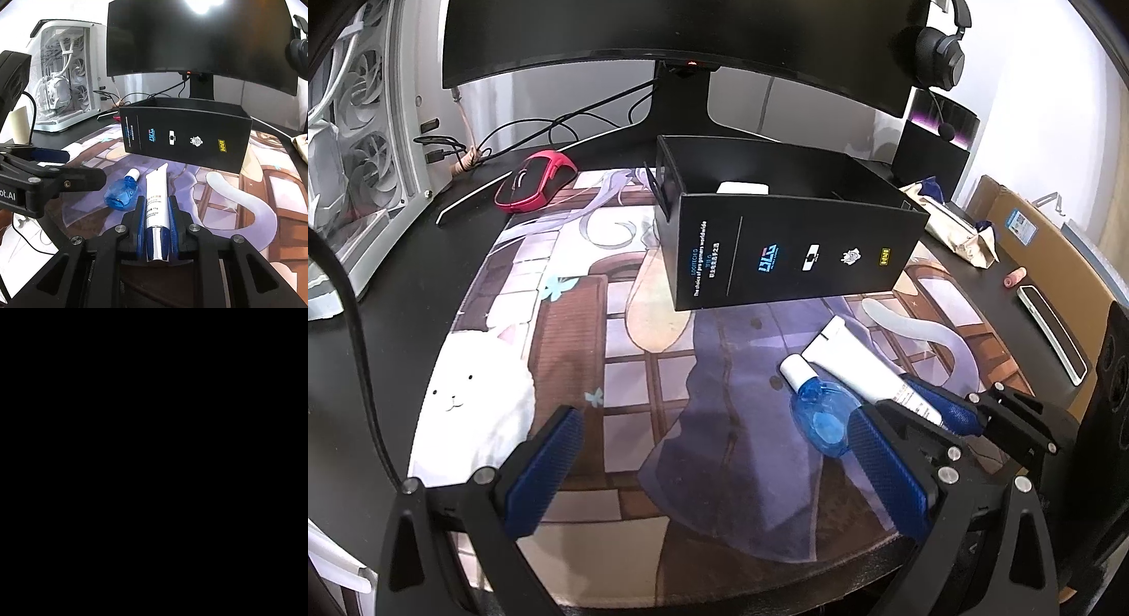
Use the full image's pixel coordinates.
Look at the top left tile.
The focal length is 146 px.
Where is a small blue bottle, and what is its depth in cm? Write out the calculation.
Position in the image: (122, 192)
Edges: (109, 185), (137, 192)
Span in the image = √((137 - 109)² + (192 - 185)²) = 29 px
Physical span ≈ 3.0 cm
Distance from the camera = focal length × physical span / span in the image = 146 × 3.0 / 29 = 15.1 cm
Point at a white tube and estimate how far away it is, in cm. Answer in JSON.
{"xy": [156, 189], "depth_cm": 12.5}
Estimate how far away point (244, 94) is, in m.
0.418
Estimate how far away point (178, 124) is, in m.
0.169
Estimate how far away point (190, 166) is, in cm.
18.7
